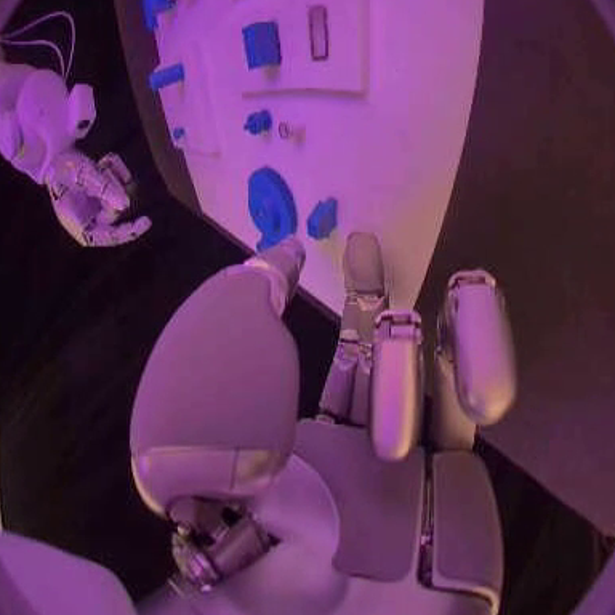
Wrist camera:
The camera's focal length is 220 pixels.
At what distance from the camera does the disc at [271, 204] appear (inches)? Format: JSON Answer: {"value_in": 8.0}
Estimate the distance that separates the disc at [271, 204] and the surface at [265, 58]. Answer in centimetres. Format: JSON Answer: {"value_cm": 10.9}
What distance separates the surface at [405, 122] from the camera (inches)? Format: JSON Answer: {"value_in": 4.1}
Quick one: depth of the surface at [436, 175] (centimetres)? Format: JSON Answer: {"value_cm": 11.2}
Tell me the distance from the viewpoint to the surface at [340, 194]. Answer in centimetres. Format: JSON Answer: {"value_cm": 16.7}
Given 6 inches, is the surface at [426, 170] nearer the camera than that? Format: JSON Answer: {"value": true}
